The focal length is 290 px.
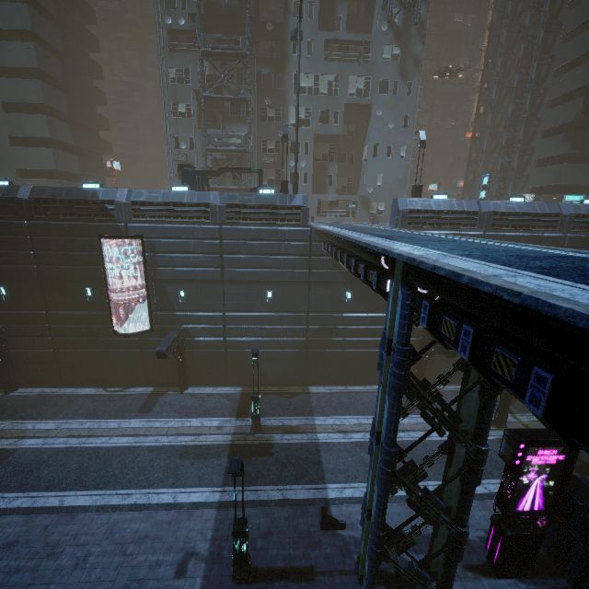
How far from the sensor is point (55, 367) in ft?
70.1

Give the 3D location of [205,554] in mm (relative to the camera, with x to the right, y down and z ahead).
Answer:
(-3437, 10063, 11398)

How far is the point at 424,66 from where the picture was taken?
51844mm

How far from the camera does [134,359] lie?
21.3m

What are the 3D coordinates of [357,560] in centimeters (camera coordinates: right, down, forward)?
(230, 973, 1075)

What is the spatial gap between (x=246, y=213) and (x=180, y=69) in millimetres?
20750

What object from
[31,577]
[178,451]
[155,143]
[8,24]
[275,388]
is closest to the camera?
[31,577]

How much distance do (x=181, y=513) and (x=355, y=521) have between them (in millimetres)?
7616

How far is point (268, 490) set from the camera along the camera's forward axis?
1413 cm

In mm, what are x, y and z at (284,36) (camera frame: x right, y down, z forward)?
(-939, -25092, 28625)

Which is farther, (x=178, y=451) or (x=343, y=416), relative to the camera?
(x=343, y=416)

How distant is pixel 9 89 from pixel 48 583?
130 feet

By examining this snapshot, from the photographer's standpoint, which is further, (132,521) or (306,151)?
(306,151)

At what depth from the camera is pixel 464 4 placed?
49750 millimetres

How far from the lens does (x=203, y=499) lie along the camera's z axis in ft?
44.6

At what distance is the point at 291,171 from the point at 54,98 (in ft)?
83.0

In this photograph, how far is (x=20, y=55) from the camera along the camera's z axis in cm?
2780

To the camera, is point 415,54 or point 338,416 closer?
point 338,416

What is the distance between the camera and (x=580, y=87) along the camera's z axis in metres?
29.3

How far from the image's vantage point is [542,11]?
30.5 m

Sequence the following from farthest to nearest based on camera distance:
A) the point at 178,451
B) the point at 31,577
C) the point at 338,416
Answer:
the point at 338,416 → the point at 178,451 → the point at 31,577

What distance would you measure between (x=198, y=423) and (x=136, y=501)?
17.4 feet

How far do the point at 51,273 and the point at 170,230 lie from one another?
8484 mm
